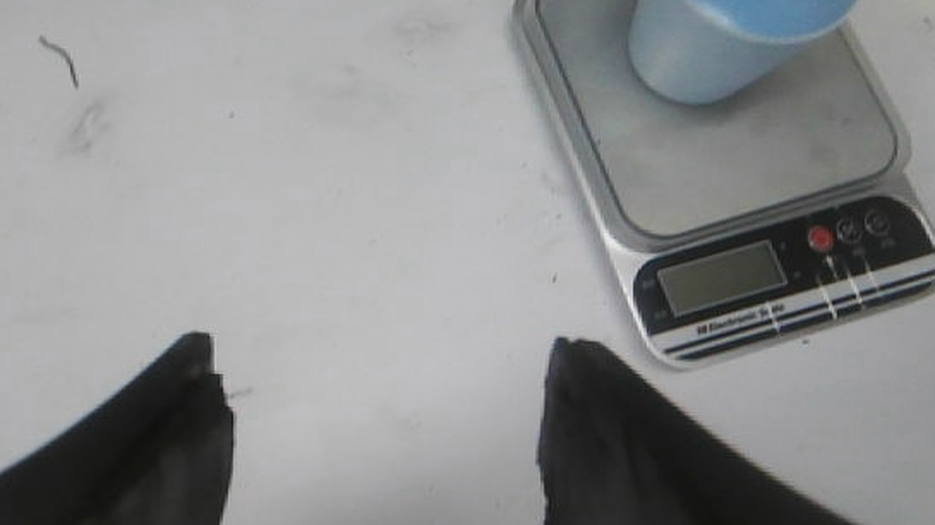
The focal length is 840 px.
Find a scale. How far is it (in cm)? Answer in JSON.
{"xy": [760, 217], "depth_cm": 37.1}
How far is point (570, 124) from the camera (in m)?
0.39
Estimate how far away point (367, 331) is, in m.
0.38
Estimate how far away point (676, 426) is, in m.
0.09
